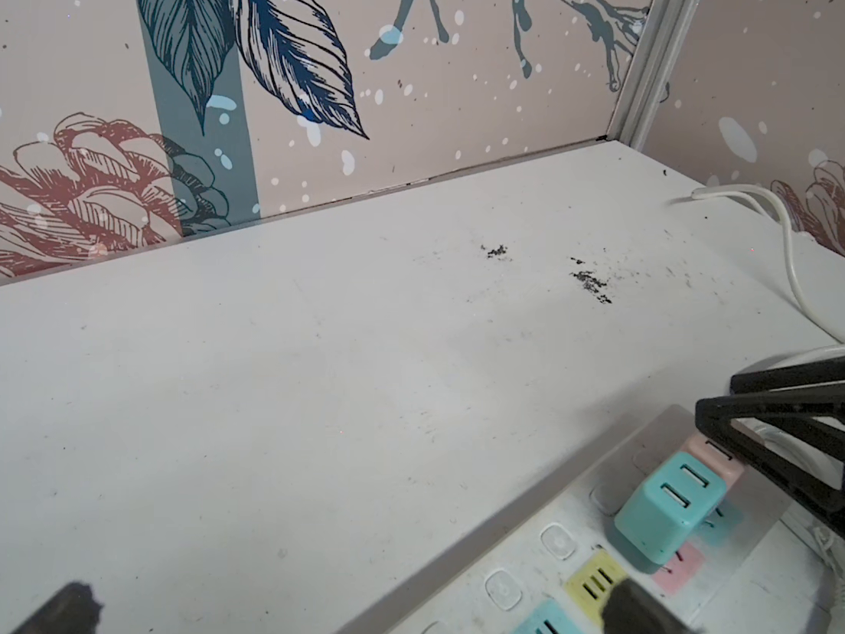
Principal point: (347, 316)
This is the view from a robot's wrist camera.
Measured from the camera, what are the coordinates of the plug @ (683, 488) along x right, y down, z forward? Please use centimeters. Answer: [16.0, 7.9, 24.5]
